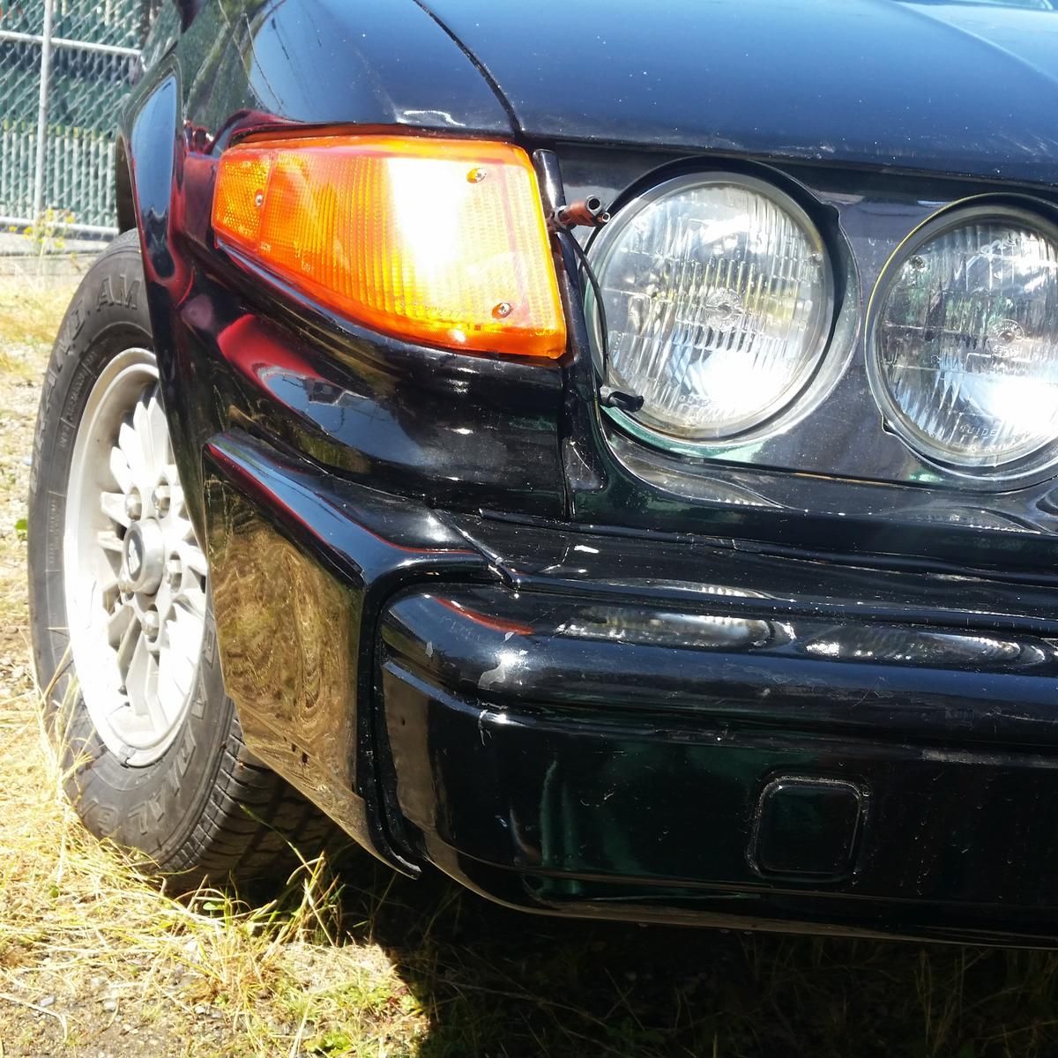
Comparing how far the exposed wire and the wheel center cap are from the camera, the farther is the wheel center cap.
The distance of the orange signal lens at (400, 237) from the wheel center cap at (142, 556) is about 55.5 cm.
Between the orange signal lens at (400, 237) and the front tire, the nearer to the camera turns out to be the orange signal lens.
